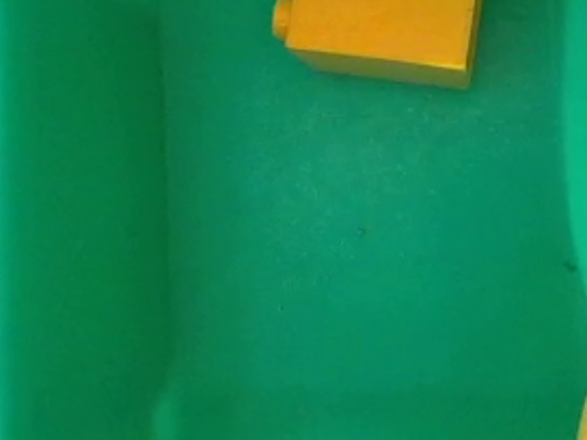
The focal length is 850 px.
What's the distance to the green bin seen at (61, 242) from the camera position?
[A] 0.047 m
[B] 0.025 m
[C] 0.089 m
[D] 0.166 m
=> [D] 0.166 m
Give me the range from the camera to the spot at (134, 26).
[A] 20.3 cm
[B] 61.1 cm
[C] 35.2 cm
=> [A] 20.3 cm
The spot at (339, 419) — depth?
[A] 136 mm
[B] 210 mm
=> [B] 210 mm
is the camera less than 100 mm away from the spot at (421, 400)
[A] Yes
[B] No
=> [B] No
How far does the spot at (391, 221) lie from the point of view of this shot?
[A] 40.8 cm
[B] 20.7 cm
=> [B] 20.7 cm
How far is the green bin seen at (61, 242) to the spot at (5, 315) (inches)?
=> 0.9 in
